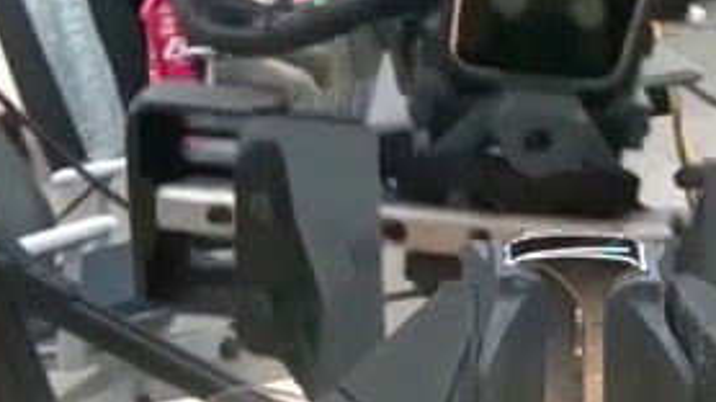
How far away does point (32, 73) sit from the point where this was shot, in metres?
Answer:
Roughly 4.862 m
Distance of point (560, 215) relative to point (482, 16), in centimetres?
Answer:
Roughly 5.0 cm
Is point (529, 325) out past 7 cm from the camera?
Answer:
Yep
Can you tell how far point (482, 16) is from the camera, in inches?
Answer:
Roughly 7.4 in
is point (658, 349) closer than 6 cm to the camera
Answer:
Nope
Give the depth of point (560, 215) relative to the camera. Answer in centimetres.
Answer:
Roughly 19.6 cm
